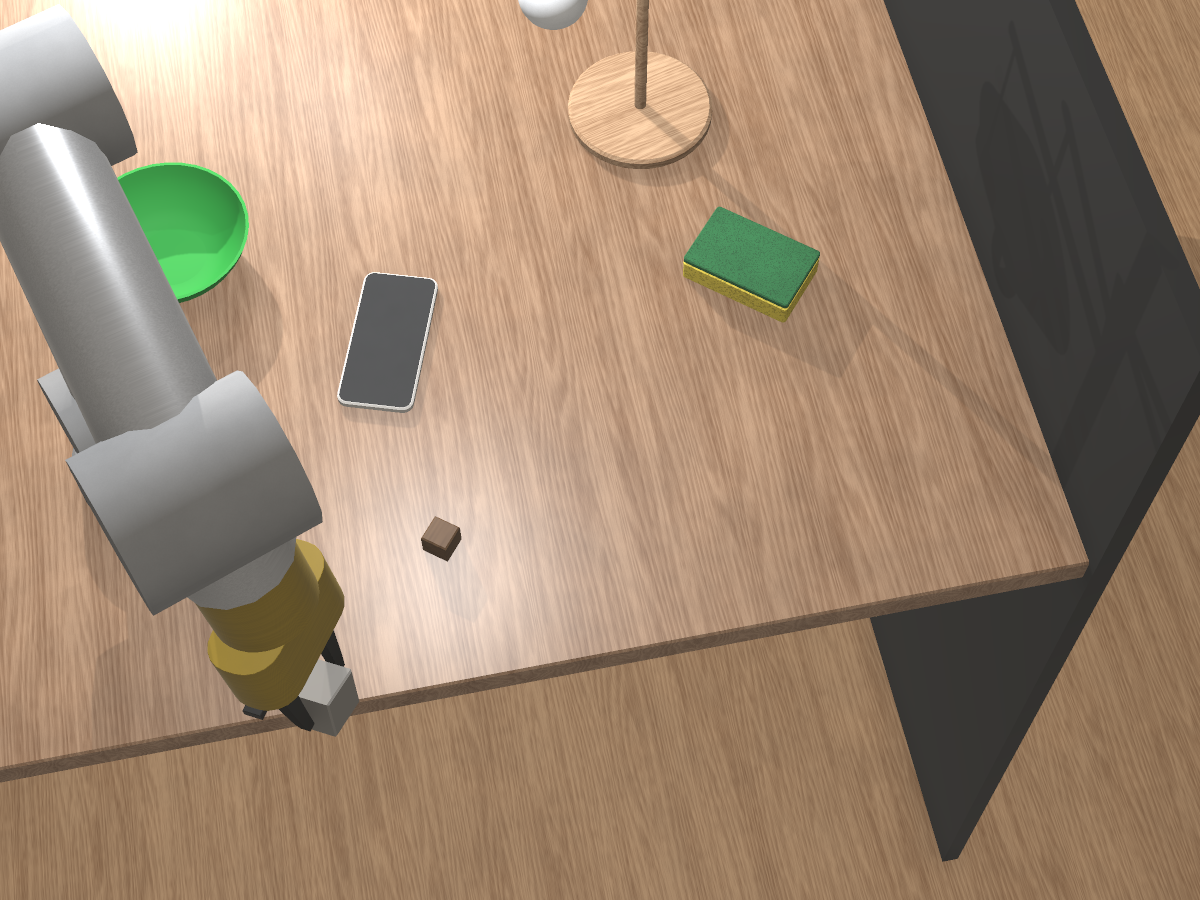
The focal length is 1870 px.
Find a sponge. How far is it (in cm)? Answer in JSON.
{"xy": [751, 264], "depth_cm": 173.4}
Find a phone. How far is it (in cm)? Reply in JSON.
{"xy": [388, 342], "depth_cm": 172.0}
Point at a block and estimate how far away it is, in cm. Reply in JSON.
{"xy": [441, 538], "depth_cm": 160.3}
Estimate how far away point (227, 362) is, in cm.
172.0
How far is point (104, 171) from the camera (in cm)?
114.2
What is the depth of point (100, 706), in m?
1.556
